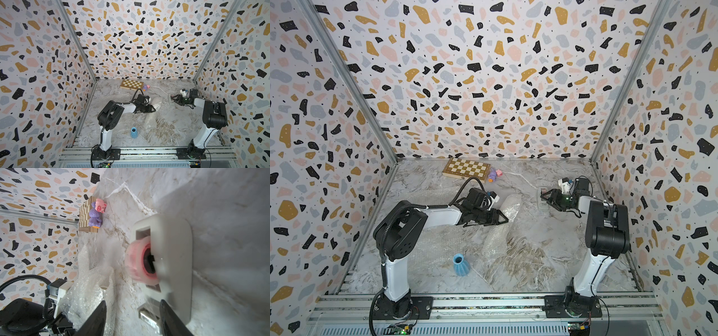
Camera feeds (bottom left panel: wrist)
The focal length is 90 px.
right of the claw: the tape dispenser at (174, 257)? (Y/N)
Y
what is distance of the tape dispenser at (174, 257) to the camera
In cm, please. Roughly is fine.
Around 9 cm.
